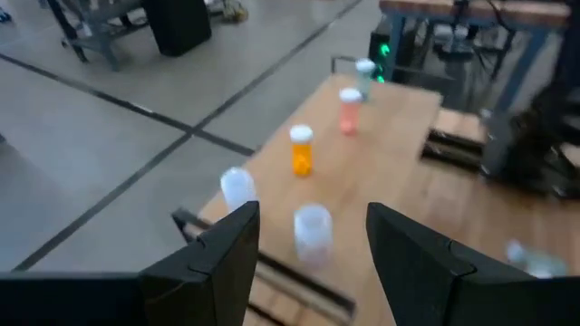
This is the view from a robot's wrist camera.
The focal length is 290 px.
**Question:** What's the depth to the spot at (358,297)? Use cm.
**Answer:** It's 26.0 centimeters away.

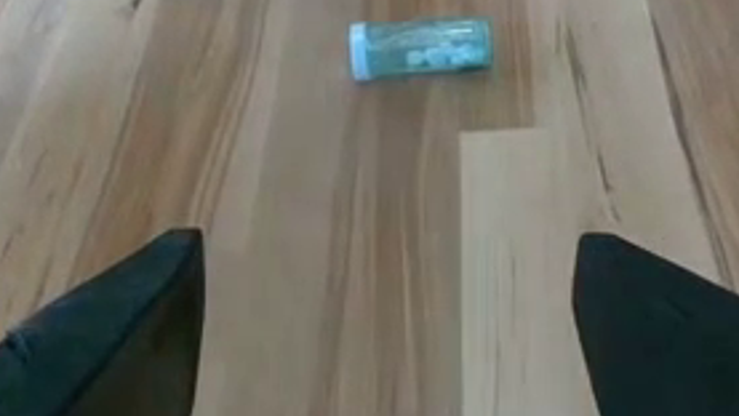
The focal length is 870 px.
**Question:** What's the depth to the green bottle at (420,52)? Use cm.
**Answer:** It's 39.3 centimeters away.

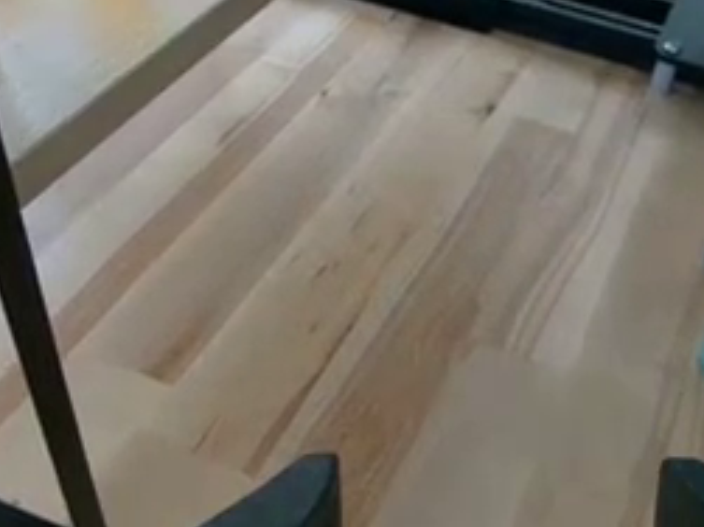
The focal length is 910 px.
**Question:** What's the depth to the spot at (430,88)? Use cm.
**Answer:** It's 51.4 centimeters away.

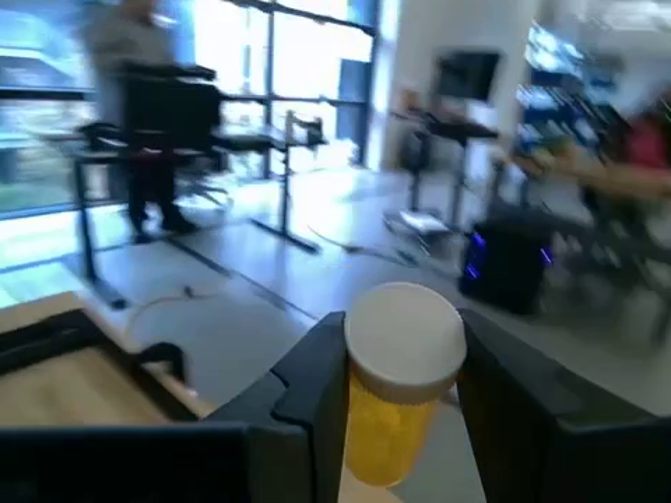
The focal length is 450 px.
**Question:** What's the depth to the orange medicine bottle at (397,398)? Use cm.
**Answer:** It's 9.3 centimeters away.

